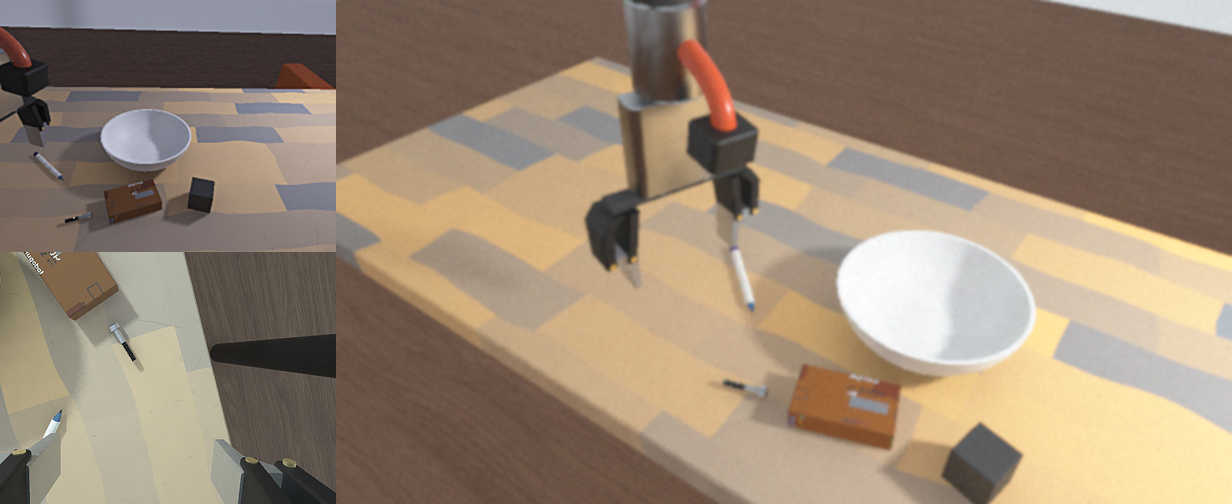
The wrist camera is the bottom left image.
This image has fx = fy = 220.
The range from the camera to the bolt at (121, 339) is 20.5 centimeters.
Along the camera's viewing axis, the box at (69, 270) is 18.0 centimeters out.
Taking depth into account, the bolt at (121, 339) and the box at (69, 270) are 7.0 centimeters apart.
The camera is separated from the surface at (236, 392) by 117.2 centimeters.
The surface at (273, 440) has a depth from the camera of 123.4 centimeters.
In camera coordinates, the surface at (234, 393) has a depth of 117.2 centimeters.
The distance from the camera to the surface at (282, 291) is 114.4 centimeters.
